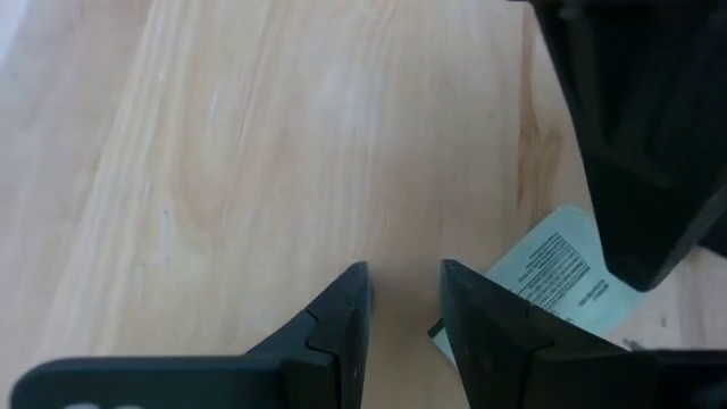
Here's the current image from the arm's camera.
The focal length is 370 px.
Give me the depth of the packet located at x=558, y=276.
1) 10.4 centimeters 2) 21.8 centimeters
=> 1
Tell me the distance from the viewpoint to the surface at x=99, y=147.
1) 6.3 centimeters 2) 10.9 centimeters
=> 2
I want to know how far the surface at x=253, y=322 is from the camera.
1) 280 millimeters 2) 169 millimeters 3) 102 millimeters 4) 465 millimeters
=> 3
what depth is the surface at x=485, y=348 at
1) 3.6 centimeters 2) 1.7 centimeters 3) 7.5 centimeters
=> 3
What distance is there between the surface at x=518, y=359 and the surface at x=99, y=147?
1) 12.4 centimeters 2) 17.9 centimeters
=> 1
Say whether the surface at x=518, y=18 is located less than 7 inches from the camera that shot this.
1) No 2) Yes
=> 2
